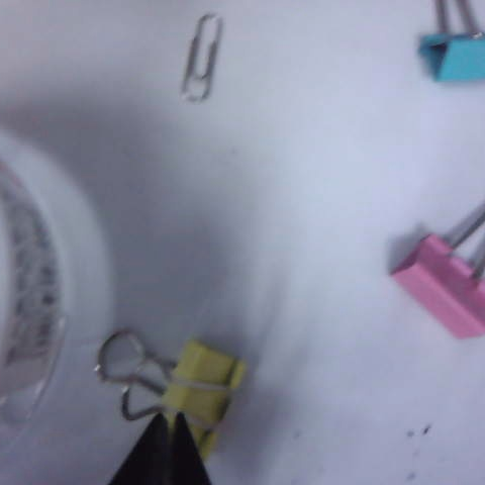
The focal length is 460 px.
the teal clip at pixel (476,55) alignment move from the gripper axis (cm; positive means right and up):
8.2, 5.8
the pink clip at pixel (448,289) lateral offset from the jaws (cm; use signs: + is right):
6.9
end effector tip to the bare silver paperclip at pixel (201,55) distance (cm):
10.3
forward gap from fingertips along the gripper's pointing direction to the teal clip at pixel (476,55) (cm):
8.0
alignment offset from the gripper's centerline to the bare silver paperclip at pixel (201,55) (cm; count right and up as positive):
0.3, 5.7
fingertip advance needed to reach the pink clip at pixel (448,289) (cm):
3.6
